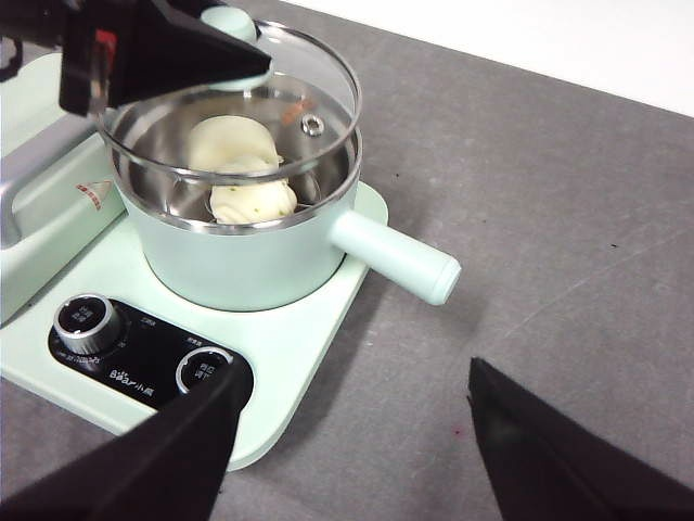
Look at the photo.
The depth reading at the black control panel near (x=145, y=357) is 302 millimetres.
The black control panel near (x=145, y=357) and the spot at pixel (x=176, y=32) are 187 millimetres apart.
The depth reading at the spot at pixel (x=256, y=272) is 302 millimetres.
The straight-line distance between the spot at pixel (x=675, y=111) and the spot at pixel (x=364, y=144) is 431 millimetres.
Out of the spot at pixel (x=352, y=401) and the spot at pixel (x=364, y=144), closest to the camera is the spot at pixel (x=352, y=401).
